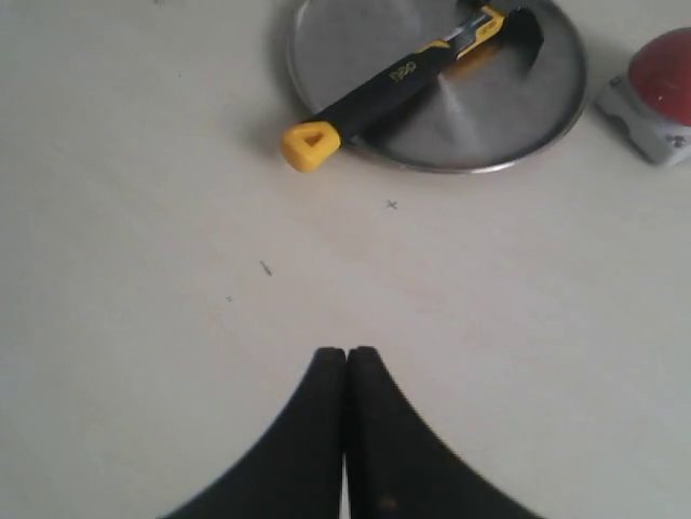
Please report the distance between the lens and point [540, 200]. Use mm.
Roughly 408 millimeters.
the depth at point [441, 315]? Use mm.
358 millimeters, roughly.
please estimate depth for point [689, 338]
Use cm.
Roughly 35.9 centimeters from the viewpoint.
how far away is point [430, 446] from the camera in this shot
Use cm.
The camera is 7.9 centimeters from point [430, 446].
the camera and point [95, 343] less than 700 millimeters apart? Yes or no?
Yes
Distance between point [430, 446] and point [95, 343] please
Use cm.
Straight line: 31.6 centimeters.
